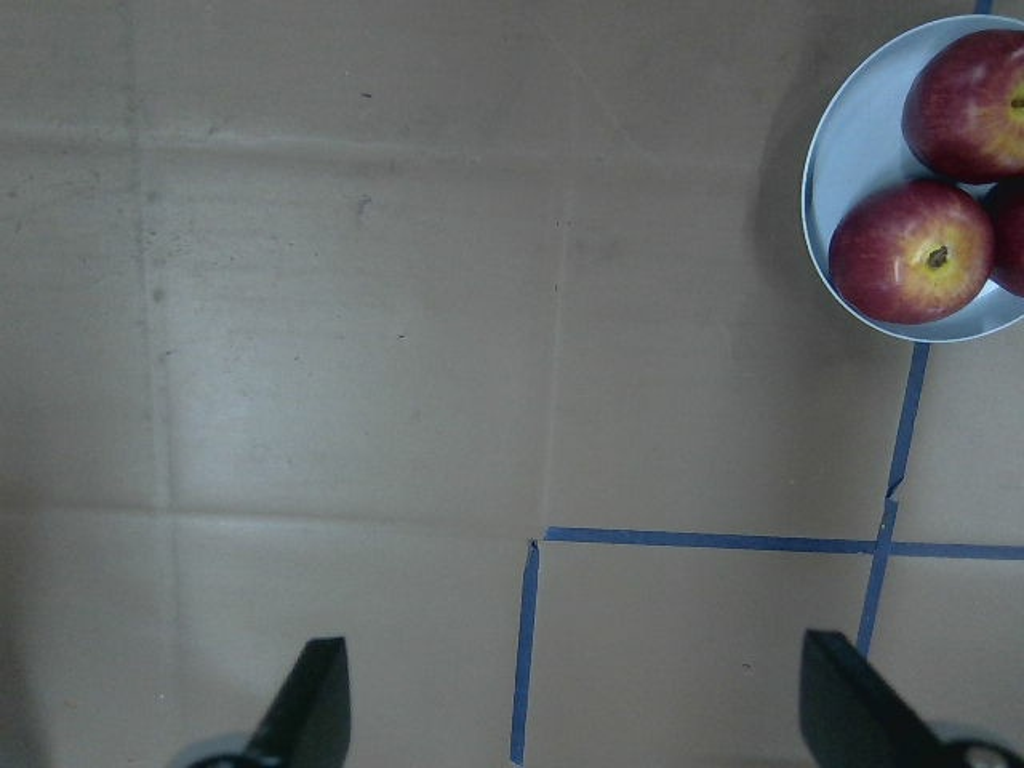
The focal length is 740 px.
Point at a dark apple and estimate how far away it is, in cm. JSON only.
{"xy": [912, 248], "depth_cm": 38.4}
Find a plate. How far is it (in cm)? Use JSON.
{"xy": [858, 156], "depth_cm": 43.1}
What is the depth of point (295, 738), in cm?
11.2
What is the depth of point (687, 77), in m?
0.426
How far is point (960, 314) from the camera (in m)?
0.445
